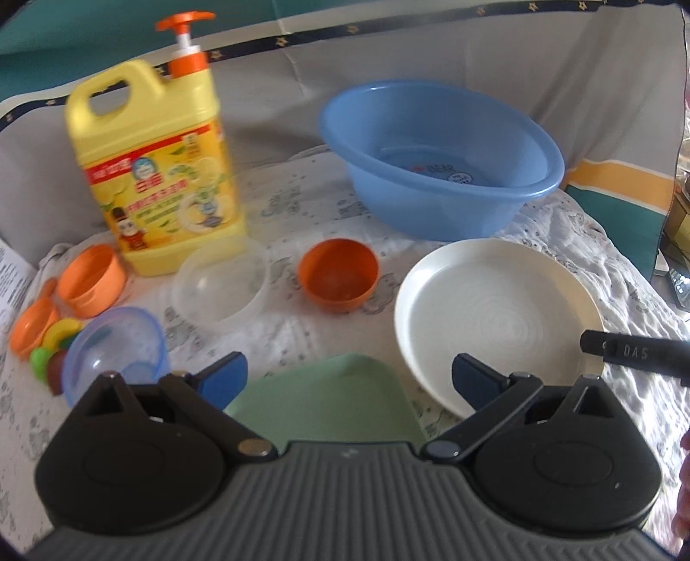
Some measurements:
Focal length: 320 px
- The green plate at 327,396 — depth?
- ~0.220 meters.
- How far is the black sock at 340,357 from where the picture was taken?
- Not in frame.
- Locate a yellow detergent jug with one point.
- 160,173
